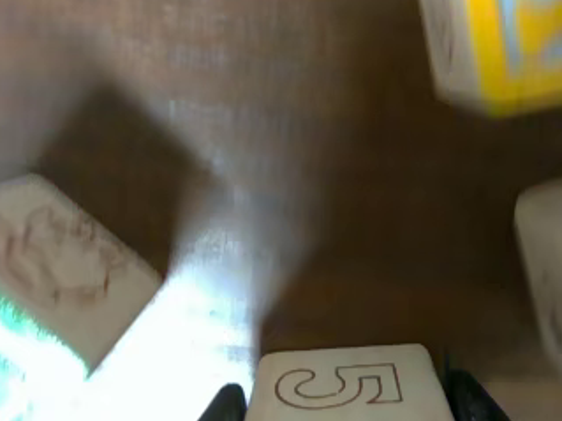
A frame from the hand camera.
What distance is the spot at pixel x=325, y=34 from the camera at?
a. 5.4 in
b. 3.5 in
b
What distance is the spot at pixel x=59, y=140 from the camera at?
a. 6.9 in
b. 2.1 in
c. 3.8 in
c
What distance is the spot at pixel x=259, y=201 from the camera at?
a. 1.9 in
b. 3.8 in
b
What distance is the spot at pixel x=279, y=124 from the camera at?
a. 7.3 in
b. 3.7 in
b
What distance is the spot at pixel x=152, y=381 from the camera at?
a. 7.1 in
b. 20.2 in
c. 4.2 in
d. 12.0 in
c
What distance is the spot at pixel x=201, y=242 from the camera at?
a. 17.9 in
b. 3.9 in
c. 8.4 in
b
